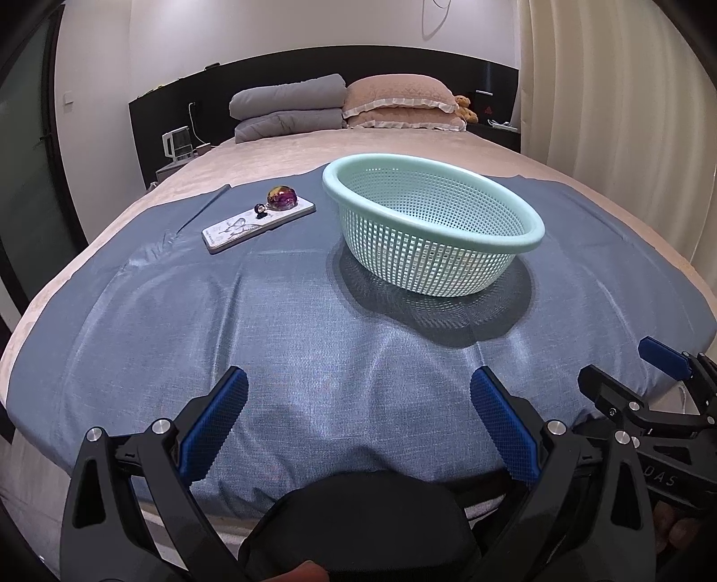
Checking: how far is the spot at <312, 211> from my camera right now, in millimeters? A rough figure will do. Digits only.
377
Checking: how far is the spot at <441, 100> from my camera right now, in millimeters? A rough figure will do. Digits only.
1203
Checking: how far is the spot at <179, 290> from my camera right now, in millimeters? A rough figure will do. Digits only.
258
